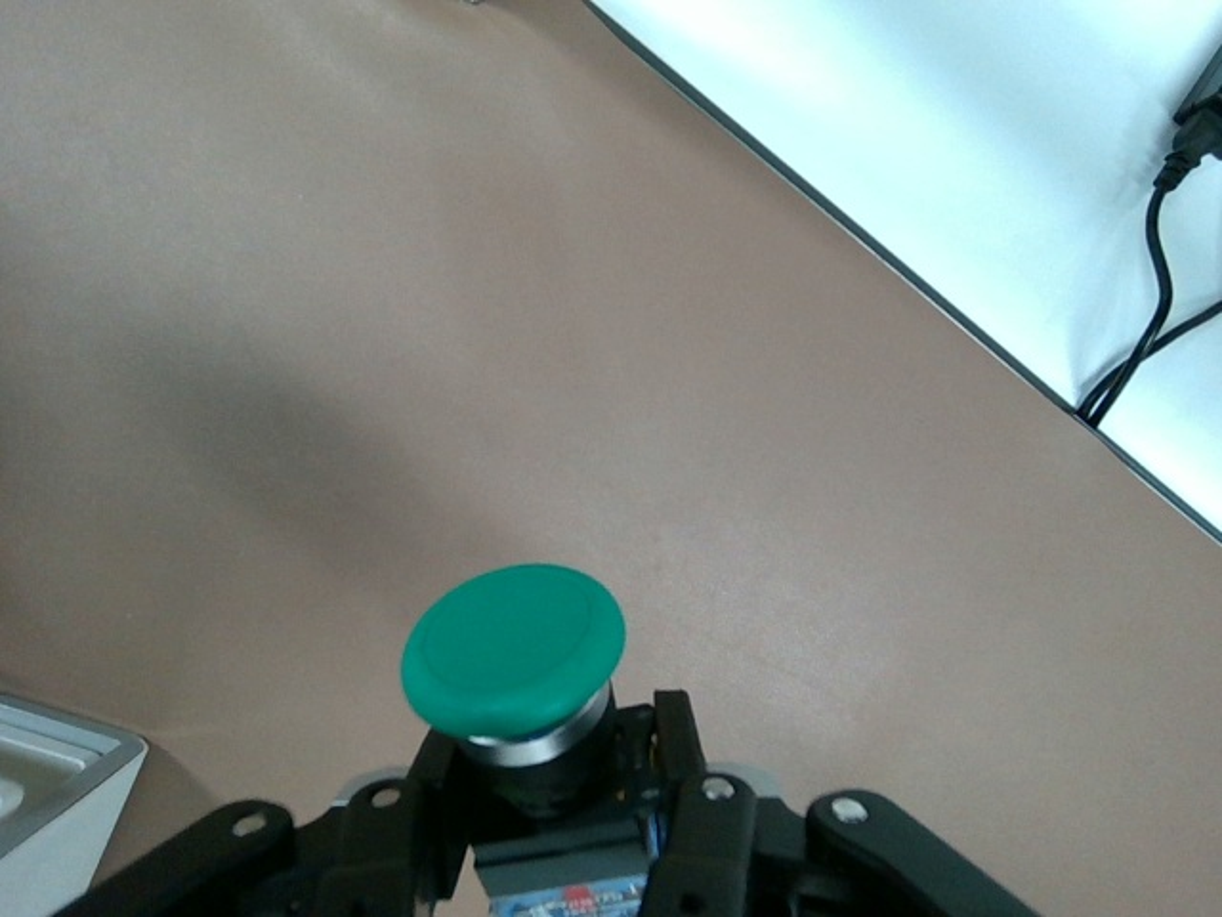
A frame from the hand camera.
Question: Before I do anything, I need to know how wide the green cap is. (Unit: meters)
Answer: Around 0.04 m.

